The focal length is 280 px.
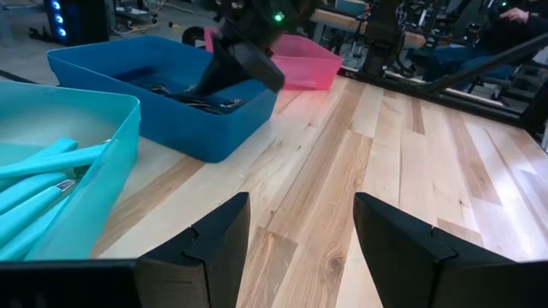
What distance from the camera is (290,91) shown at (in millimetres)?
544

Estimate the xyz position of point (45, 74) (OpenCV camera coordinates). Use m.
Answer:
(-1.853, -0.665, 2.200)

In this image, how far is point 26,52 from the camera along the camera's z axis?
2.460m

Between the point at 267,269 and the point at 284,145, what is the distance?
0.627 ft

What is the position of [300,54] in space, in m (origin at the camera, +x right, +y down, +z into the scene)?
(0.057, -0.252, 0.680)

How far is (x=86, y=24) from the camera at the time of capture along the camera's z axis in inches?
108.10

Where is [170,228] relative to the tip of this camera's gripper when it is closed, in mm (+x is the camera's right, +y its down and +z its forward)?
(-100, 41, 125)

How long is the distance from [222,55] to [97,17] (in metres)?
3.336

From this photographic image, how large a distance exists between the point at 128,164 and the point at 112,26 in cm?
378.0

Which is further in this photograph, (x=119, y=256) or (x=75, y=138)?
(x=75, y=138)

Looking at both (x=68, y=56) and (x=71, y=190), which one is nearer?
(x=71, y=190)

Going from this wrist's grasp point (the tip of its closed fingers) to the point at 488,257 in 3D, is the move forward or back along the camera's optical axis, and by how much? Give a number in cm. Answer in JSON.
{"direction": "back", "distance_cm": 5.0}

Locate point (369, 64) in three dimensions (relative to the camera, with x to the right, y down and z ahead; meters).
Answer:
(0.228, -0.227, 0.679)

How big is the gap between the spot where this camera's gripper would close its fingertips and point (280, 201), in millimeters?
179

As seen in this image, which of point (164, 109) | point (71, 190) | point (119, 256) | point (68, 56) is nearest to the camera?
point (119, 256)

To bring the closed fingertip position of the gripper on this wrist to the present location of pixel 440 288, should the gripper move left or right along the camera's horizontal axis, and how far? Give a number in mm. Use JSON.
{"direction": "right", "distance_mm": 25}

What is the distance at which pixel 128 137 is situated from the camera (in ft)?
0.801

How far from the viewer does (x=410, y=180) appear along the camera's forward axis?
1.179ft

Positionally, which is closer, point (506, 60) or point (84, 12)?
point (506, 60)

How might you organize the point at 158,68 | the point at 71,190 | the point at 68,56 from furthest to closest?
the point at 158,68
the point at 68,56
the point at 71,190

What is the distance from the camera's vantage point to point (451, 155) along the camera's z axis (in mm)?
442

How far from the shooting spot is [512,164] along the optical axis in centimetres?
45.1

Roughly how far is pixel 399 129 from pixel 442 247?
1.530ft

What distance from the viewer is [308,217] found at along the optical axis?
10.76 inches

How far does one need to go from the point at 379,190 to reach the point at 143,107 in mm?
285

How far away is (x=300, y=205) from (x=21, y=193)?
23.3cm

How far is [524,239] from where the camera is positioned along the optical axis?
30.3cm
